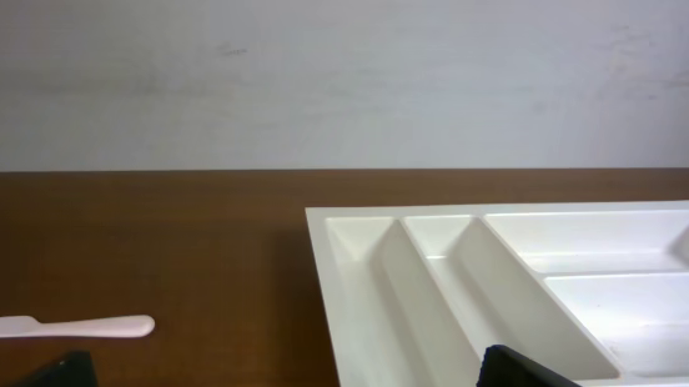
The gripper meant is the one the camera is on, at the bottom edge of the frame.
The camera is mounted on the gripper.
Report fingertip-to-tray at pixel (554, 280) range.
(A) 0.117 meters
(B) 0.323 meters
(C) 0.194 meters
(B)
